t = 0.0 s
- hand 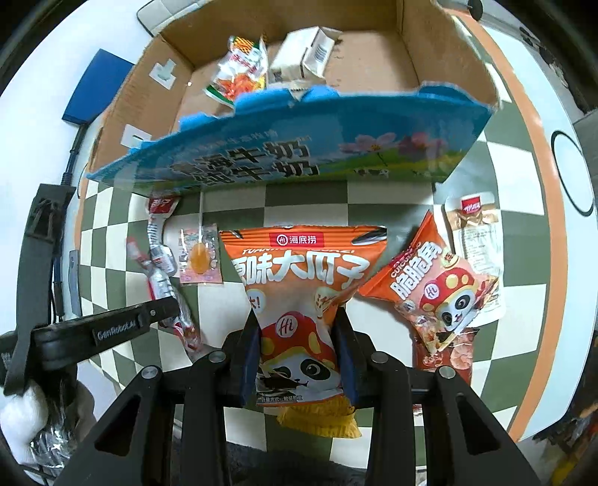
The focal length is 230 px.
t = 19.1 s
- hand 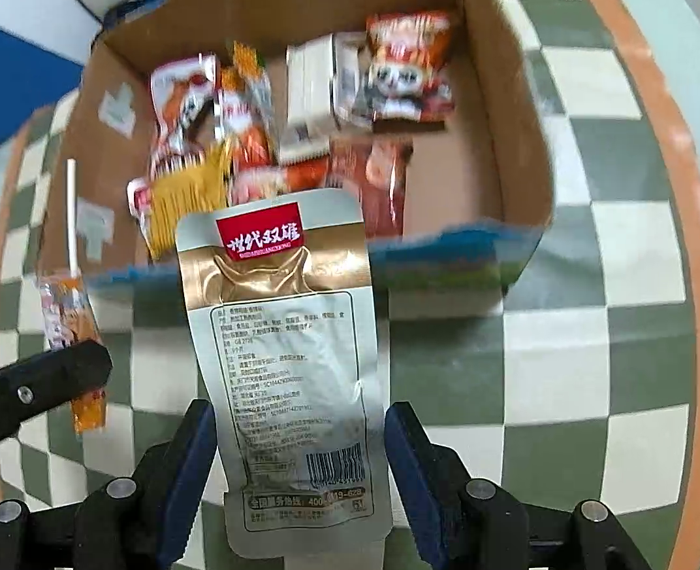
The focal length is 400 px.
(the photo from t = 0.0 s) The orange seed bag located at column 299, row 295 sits 94 mm from the camera.
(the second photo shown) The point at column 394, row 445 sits 100 mm from the camera.
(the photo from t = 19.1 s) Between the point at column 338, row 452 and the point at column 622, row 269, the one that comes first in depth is the point at column 338, row 452.
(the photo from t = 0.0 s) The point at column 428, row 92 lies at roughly 74 mm from the camera.
